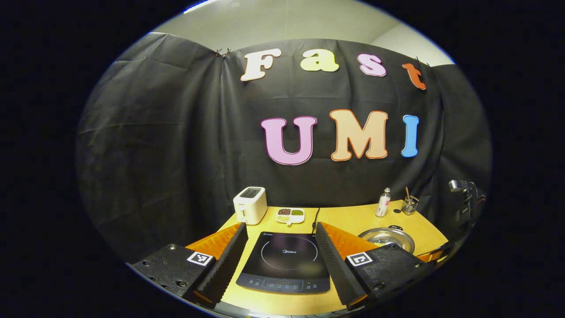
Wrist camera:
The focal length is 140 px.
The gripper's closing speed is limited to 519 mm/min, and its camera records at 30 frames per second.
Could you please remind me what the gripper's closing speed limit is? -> The gripper's closing speed limit is 519 mm/min.
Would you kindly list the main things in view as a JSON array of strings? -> ["black curtain", "colourful letters", "white toaster", "divided tray", "induction cooktop", "bottle", "round metal pan or sink", "wooden table", "gripper fingers"]
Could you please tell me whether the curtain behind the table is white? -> No, it's black.
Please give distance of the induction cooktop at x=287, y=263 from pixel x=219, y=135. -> 90.1 cm
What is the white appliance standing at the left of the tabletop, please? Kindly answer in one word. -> Toaster
